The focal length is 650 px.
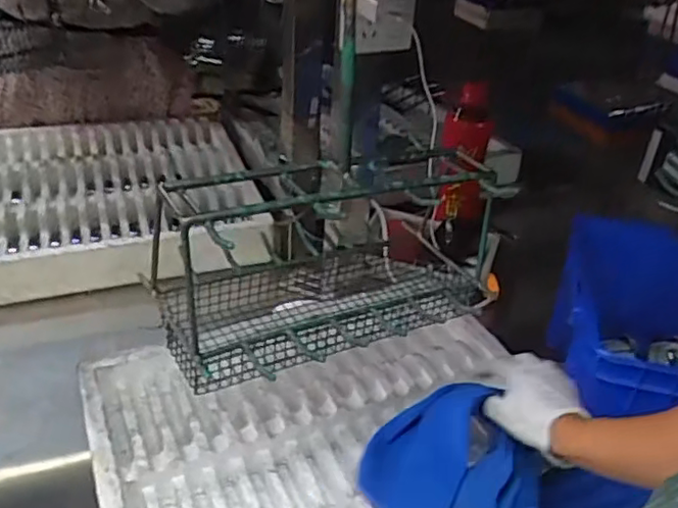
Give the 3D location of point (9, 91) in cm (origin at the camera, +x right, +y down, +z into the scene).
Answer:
(-66.3, -32.8, 130.3)

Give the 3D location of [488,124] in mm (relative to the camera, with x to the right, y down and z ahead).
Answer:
(278, -240, 1214)

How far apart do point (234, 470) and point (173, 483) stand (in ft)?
0.229

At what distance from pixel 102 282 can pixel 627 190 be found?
1.136m

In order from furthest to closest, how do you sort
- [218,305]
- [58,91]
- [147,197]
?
[58,91], [147,197], [218,305]

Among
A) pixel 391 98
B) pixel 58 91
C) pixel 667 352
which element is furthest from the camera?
pixel 391 98

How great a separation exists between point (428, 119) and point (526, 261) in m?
0.526

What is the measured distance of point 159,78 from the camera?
140.0 cm

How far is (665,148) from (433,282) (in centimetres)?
97.4

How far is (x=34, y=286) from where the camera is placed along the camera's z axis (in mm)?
1036

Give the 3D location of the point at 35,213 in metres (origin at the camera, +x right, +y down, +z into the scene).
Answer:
(-0.527, -0.070, 1.124)

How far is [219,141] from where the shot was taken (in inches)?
55.81

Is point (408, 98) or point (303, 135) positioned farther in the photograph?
point (408, 98)

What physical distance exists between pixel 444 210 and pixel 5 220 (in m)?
0.755

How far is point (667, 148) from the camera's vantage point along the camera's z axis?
143.1 cm

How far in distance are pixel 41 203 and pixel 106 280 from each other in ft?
0.635

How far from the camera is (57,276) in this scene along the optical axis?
1042 millimetres

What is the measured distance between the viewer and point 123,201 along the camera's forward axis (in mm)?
1189

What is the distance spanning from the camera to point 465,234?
1.148 m

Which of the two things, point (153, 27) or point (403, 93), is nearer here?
point (153, 27)

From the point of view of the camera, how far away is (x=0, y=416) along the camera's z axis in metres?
0.890

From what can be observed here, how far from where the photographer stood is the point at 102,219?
115.0 centimetres

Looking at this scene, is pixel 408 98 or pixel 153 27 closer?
pixel 153 27
